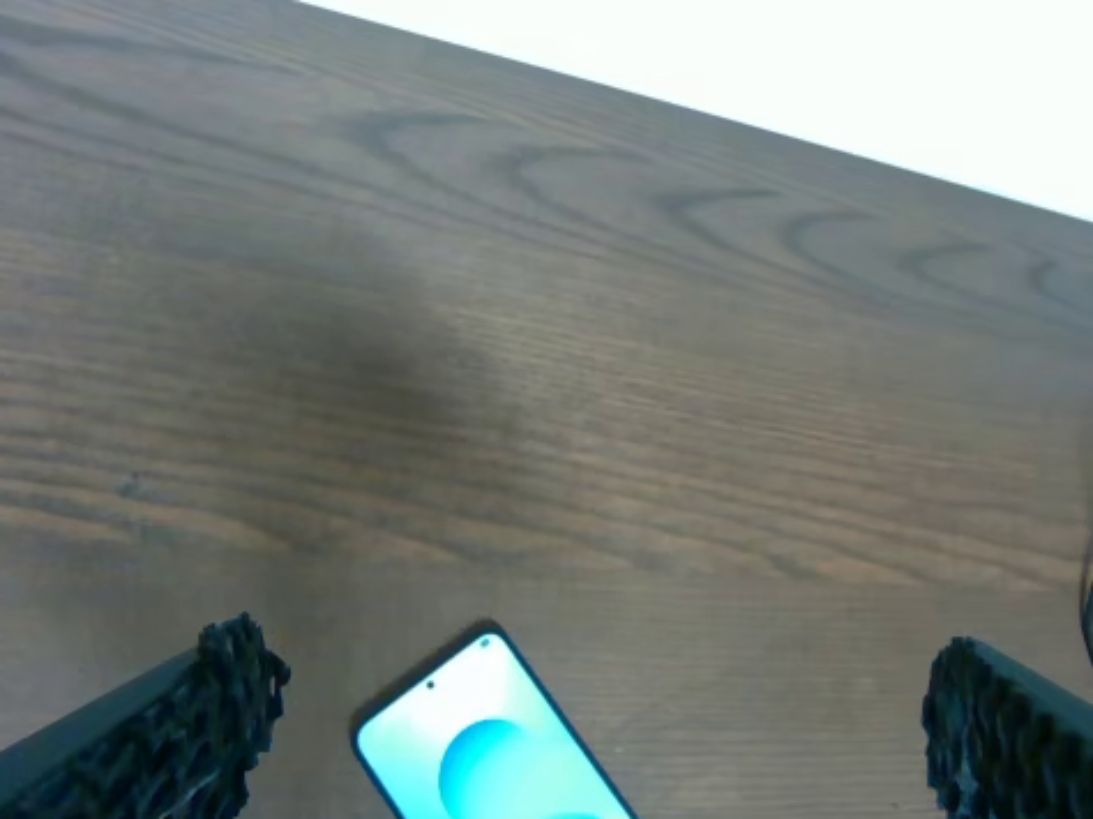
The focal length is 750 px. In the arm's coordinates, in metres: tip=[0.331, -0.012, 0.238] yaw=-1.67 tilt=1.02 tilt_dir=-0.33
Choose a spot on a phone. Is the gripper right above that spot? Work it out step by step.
Phone: at (480, 762)
Where the gripper would land: (384, 786)
Error right in the image ≈ 0.037 m
Error up in the image ≈ 0.011 m
Image right, in the arm's axes = (cos(yaw), sin(yaw)) = (cos(-1.67), sin(-1.67)) = (-0.099, -0.995)
Image up, in the arm's axes = (-sin(yaw), cos(yaw)) = (0.995, -0.099)
Move = error right × image right + error up × image up = 0.037 × (-0.099, -0.995) + 0.011 × (0.995, -0.099) = (0.007, -0.038) m
Target = tip + move = (0.331, -0.012) + (0.007, -0.038) = (0.338, -0.050) m
Distance to move = √(0.007² + (-0.038)²) = 0.039 m
Lined up (within 0.02 m)? 0.039 ≥ 0.02, so no
